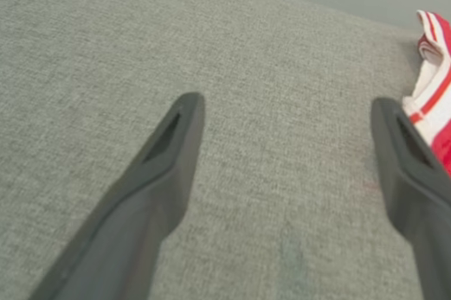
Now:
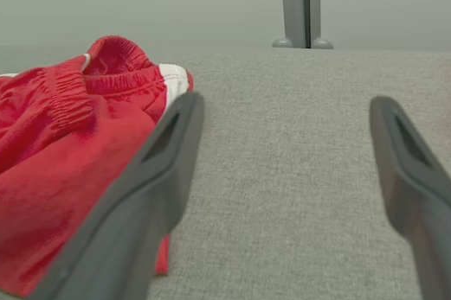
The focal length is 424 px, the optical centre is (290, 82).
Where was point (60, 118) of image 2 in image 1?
out of view
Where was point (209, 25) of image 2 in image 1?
out of view
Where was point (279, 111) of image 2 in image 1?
[87, 61]
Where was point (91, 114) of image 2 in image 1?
out of view
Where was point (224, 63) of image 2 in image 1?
out of view
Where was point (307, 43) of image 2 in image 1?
out of view
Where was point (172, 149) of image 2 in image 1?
on the gripper
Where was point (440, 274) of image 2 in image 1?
on the gripper
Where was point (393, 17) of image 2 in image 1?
out of view
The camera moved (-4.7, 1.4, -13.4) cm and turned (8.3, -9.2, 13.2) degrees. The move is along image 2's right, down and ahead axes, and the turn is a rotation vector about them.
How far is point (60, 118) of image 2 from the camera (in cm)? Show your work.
In image 1: out of view, so can't triangulate
Depth ≈ 21.3 cm
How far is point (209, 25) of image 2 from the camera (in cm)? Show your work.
In image 1: out of view, so can't triangulate
Depth ≈ 76.6 cm
